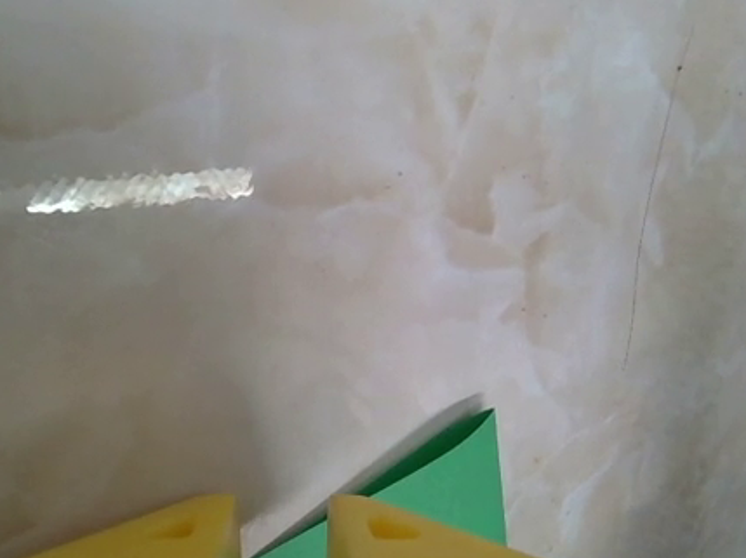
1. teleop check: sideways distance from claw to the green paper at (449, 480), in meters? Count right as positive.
0.030
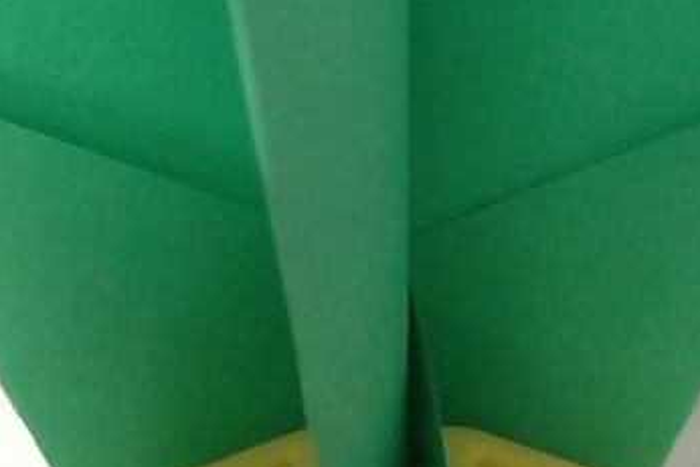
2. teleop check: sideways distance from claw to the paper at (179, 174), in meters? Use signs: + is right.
-0.022
